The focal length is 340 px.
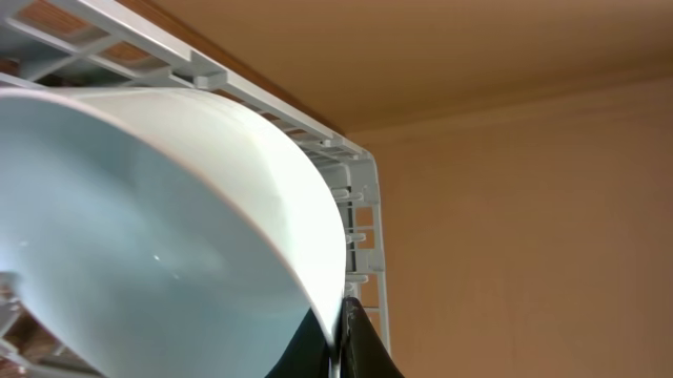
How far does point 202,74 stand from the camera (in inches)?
7.83

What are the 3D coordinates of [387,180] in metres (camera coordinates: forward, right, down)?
(0.624, 0.099, -0.014)

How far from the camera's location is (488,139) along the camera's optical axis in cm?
57.2

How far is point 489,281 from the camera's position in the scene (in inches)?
21.26

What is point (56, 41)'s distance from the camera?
0.147 metres

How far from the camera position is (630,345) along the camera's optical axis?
46.3 cm

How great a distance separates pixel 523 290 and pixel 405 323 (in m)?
0.192

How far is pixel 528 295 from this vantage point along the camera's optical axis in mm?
518

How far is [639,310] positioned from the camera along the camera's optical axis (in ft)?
1.524

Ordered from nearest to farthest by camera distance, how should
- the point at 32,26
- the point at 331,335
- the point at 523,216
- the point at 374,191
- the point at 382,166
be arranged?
the point at 331,335 < the point at 32,26 < the point at 374,191 < the point at 523,216 < the point at 382,166

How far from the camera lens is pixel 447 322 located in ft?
1.805

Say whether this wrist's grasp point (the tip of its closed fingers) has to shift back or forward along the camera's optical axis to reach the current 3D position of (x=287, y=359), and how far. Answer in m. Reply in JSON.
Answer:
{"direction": "back", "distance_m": 0.034}

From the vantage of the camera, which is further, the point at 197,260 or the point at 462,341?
the point at 462,341

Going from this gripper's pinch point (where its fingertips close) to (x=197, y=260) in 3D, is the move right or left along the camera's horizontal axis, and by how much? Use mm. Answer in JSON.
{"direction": "left", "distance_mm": 60}

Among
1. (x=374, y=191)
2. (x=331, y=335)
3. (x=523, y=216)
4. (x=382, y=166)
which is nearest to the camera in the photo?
(x=331, y=335)

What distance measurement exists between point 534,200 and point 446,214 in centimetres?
13.6

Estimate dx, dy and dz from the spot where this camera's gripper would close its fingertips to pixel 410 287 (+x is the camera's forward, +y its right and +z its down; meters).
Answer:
(0.484, 0.132, 0.134)

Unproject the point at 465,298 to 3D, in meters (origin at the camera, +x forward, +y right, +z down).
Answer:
(0.548, 0.213, 0.179)

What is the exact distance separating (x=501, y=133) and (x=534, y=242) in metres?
0.182

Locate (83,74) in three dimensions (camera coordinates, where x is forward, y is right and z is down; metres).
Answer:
(0.177, -0.131, -0.060)

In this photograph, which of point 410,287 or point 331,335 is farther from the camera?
point 410,287

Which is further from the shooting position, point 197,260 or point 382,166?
point 382,166

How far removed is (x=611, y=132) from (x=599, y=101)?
0.166ft

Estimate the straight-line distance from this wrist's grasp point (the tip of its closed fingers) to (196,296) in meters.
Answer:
0.084

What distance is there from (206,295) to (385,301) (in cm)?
37.4

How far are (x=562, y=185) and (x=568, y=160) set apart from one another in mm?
41

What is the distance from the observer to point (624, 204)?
488 millimetres
